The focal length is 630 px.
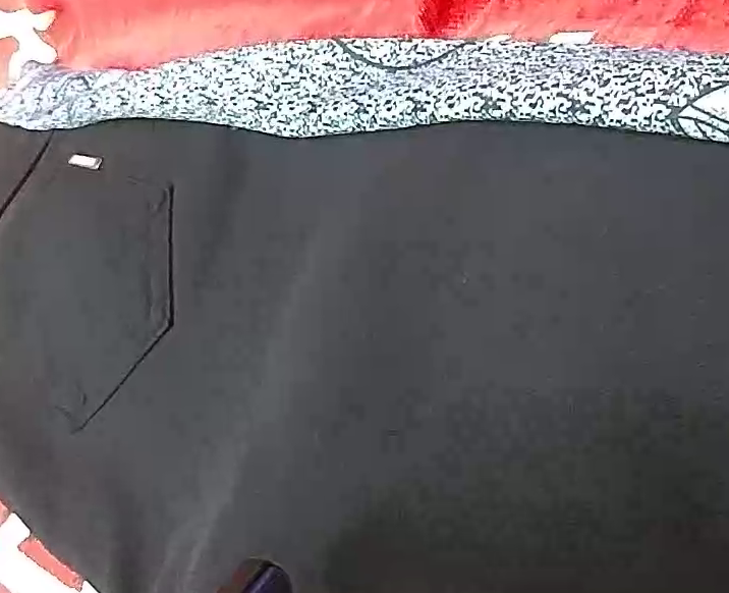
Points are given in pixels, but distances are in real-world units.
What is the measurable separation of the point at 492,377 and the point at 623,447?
3.8cm

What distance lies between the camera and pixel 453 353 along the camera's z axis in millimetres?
160

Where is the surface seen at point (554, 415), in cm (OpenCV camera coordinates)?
(4.4, 2.8, 14.0)

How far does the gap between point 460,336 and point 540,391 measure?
0.089 ft

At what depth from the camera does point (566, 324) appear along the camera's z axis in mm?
149

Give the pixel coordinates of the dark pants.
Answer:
(646,451)

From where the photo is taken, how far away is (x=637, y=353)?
136 mm

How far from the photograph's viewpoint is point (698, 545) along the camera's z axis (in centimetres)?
10.9

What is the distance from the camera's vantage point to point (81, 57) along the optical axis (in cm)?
36.8

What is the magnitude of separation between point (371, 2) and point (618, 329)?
17.5cm

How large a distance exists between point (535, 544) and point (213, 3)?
287mm

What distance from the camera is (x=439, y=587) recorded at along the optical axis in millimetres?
130

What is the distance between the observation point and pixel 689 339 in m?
0.13

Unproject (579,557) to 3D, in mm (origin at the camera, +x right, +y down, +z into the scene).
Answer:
(44, 56, 119)

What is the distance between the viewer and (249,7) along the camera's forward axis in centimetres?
27.9
